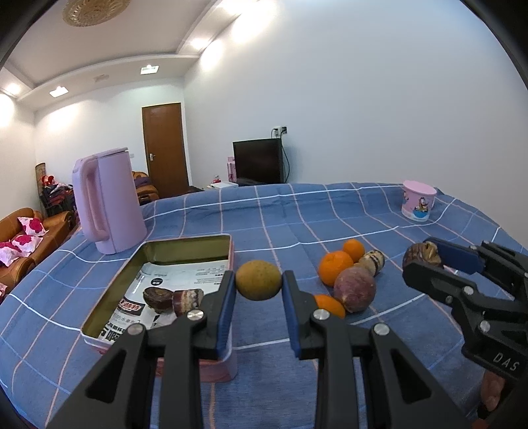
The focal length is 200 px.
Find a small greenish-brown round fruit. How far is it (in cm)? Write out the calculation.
Pixel: (259, 282)
Edges: (235, 280), (281, 280)
Apparent size = 281 - 235 = 46 px
Real size ≈ 2.6 cm
Distance = focal length * real size / apparent size = 200 * 2.6 / 46 = 11.3 cm
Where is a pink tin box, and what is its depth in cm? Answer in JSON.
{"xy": [211, 247], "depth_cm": 30.1}
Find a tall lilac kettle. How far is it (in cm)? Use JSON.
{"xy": [111, 216], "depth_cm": 32.9}
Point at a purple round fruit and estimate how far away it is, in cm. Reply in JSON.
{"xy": [354, 286], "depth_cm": 18.0}
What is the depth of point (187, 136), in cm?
393.5
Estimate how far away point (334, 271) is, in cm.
22.6
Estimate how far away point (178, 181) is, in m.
4.13
